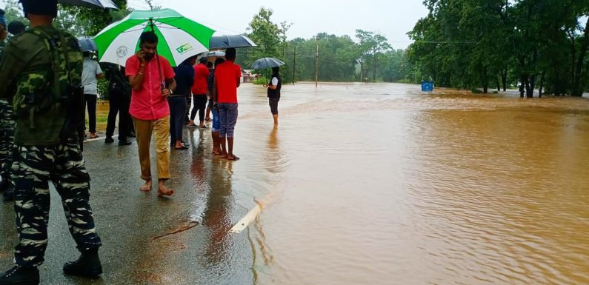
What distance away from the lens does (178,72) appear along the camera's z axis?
8.02 meters

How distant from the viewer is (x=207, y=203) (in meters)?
5.24

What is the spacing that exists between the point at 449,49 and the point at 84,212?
4537 cm

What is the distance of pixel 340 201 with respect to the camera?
5.45 m

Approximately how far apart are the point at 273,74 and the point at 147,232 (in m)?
8.30

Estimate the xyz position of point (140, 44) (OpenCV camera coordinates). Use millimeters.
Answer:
(-1628, -1033, 4914)

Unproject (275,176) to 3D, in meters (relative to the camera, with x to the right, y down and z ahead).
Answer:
(-0.27, 0.49, 6.67)

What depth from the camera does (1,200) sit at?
4.89 metres

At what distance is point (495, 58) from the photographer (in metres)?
33.0

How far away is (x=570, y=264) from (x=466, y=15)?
3288cm

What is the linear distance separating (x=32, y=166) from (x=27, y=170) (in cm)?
4

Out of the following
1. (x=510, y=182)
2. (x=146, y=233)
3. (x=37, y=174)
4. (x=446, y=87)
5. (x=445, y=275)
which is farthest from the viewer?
(x=446, y=87)

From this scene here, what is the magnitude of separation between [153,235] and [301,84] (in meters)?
65.3

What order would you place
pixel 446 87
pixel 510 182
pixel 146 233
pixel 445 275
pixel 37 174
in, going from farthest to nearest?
pixel 446 87 > pixel 510 182 > pixel 146 233 > pixel 445 275 > pixel 37 174

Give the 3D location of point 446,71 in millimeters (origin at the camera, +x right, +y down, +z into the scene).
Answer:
(15972, -7480, 48906)

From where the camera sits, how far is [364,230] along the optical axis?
14.8 feet

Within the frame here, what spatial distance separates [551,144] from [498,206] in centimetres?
591

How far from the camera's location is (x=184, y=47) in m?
5.98

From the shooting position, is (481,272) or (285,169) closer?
(481,272)

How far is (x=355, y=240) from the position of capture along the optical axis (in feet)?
13.9

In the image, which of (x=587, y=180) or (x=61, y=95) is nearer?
(x=61, y=95)

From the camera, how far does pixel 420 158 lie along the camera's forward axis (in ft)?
27.0

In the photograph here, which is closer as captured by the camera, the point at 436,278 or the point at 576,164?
the point at 436,278
